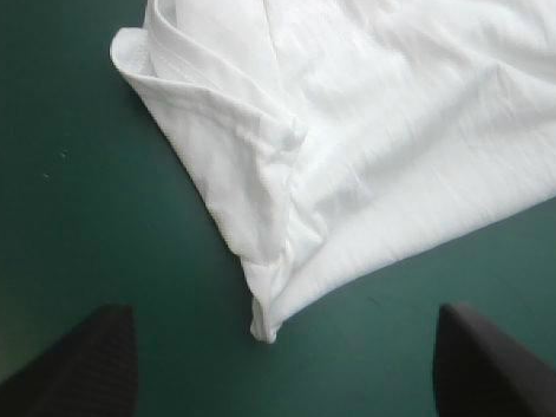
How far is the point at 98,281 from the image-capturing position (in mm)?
299

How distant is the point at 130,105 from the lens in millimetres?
311

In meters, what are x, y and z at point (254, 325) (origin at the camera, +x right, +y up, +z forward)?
(-0.012, -0.059, 0.298)

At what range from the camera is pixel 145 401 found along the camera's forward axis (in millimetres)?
294

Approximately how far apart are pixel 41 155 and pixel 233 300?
0.12 m

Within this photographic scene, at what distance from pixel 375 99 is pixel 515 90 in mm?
79

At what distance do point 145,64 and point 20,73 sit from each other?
0.07m

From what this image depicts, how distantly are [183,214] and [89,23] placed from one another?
115 mm

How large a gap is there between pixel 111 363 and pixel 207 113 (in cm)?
20.1

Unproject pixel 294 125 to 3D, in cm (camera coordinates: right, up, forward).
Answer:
(0.8, 4.2, 29.4)

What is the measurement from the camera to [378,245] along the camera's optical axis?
30.9 centimetres

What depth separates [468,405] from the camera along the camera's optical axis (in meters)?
0.10

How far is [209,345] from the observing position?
11.82 inches

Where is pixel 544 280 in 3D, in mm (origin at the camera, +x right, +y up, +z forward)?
(145, -39, 319)

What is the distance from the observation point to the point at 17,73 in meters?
0.31

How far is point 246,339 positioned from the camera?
30.2 centimetres

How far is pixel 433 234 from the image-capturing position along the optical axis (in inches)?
12.34
